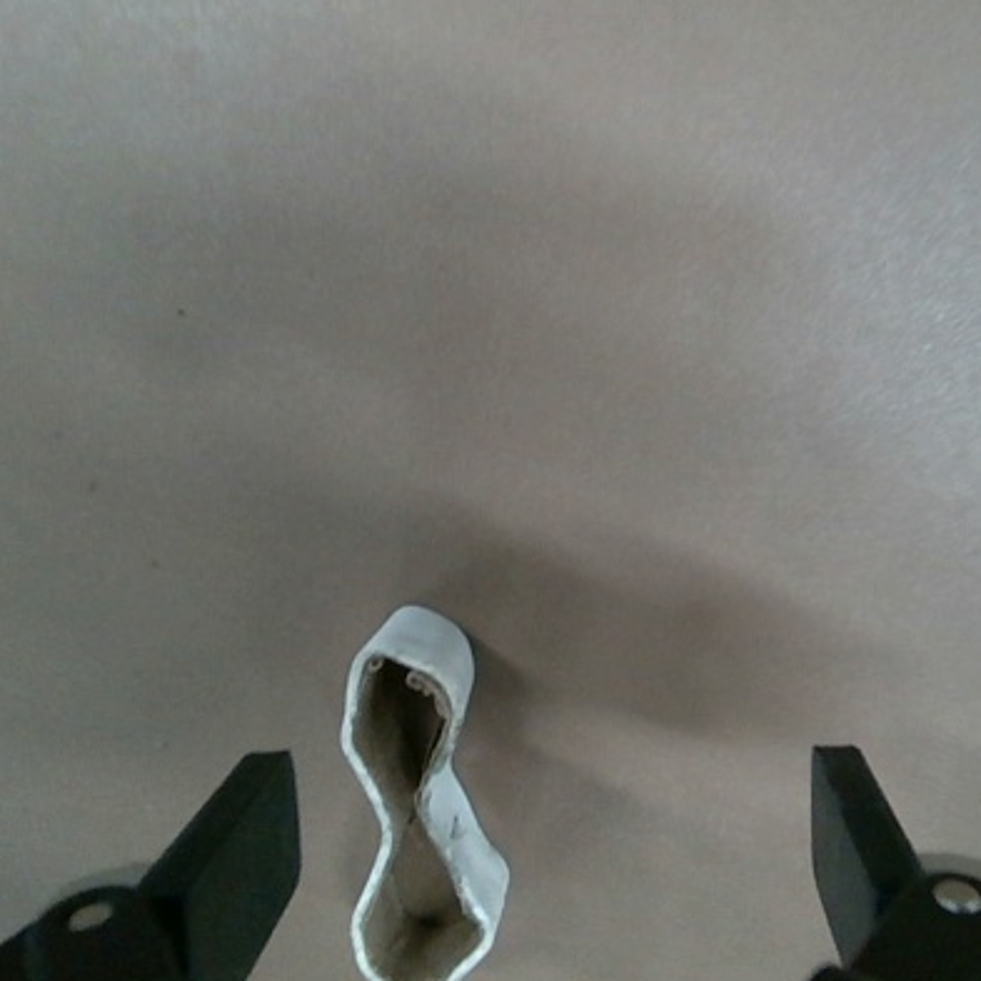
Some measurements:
[request] sideways + vertical offset from gripper axis to the small white-wrapped scrap at (425, 919)
Reply in plain English.
[reply] About 2.7 centimeters left and 4.0 centimeters down.
[request] How far in front of the end effector tip, along its axis, is the small white-wrapped scrap at (425, 919)? Reply in plain English.
[reply] Something like 2.0 centimeters.
